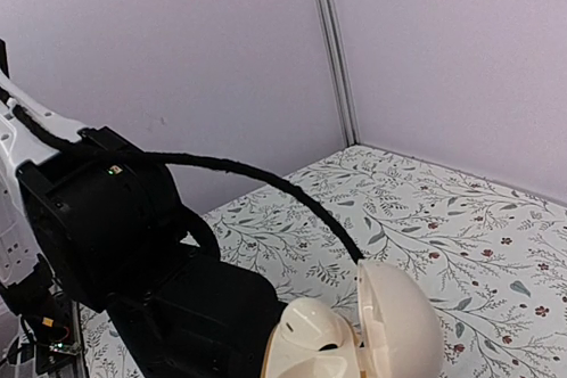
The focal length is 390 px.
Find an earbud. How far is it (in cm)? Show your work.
Position in the image: (311, 326)
Opposite edges: (280, 323), (342, 323)
Size in the image = 342 - 280 = 62 px
Real size ~ 1.5 cm
Distance = focal length * real size / size in the image = 390 * 1.5 / 62 = 9.4 cm
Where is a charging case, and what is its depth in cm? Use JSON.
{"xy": [321, 371], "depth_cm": 7.8}
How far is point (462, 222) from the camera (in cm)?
56.0
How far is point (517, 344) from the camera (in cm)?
34.7
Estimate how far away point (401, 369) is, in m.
0.070
